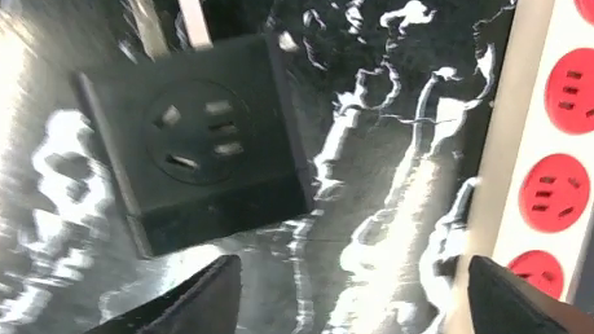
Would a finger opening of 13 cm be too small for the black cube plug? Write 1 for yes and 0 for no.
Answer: 0
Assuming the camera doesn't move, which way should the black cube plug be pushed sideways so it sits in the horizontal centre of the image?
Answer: Right.
